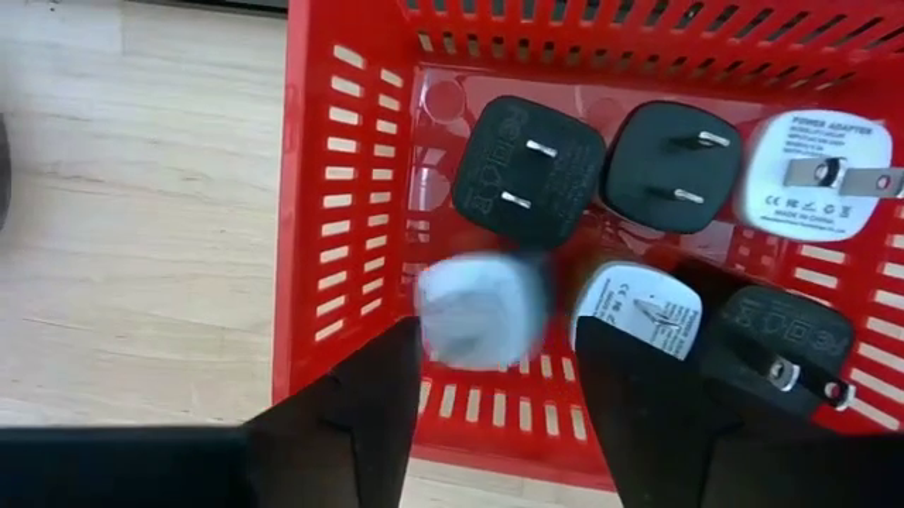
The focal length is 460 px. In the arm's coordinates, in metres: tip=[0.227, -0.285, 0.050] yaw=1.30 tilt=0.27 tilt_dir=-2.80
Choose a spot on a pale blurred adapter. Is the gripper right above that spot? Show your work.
Pale blurred adapter: pixel (483, 311)
Where the gripper would land: (498, 336)
Offset right in the image ~ -0.004 m
Offset up in the image ~ 0.006 m
Image right, in the arm's axes = (cos(yaw), sin(yaw)) = (cos(1.30), sin(1.30)) = (0.267, 0.964)
Image up, in the arm's axes = (-sin(yaw), cos(yaw)) = (-0.964, 0.267)
Move = offset right * image right + offset up * image up = -0.004 * (0.267, 0.964) + 0.006 * (-0.964, 0.267) = (-0.007, -0.002) m
Target = tip + move = (0.227, -0.285) + (-0.007, -0.002) = (0.220, -0.287) m
Distance to move = sqrt((-0.007)**2 + (-0.002)**2) = 0.007 m
Lined up (within 0.02 m)? 0.007 < 0.02, so yes
